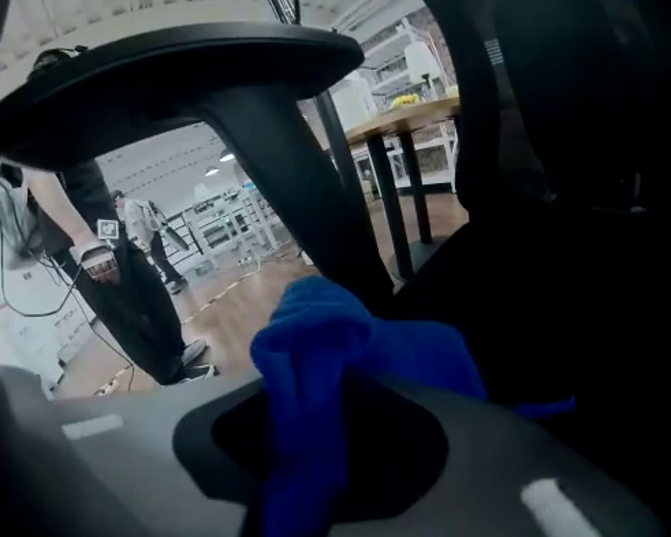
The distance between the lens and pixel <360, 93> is 65.4 cm.
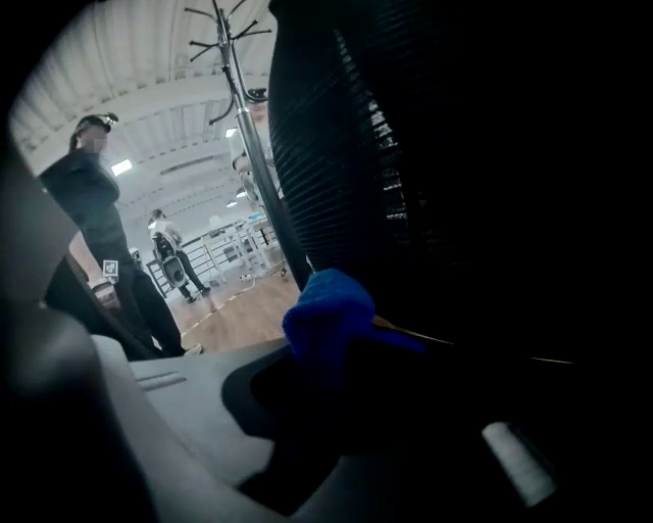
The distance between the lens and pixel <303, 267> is 45.3 cm.
